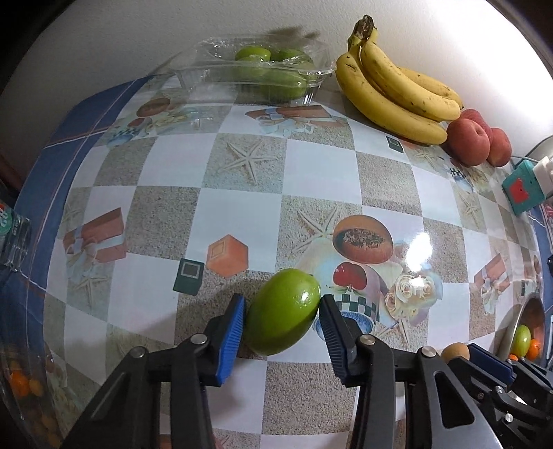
The container at column 208, row 70 is the target; the vertical direction the green fruit at column 283, row 309 needs to travel in the image is up.
With the green fruit at column 283, row 309 as reference, camera depth of the container at column 208, row 70: farther.
